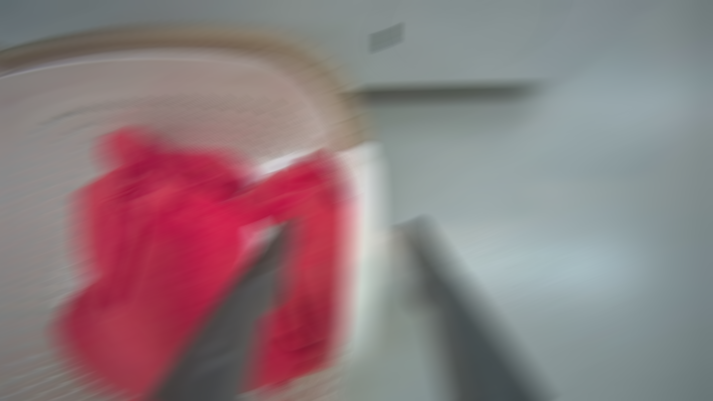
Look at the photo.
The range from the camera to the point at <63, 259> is 21 centimetres.
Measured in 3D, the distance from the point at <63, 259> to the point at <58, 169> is 7 centimetres.
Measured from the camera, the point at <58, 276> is 20 centimetres away.
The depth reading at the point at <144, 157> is 18 centimetres.
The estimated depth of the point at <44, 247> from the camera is 20 centimetres.
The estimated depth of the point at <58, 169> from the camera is 20 centimetres.
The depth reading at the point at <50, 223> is 20 centimetres.
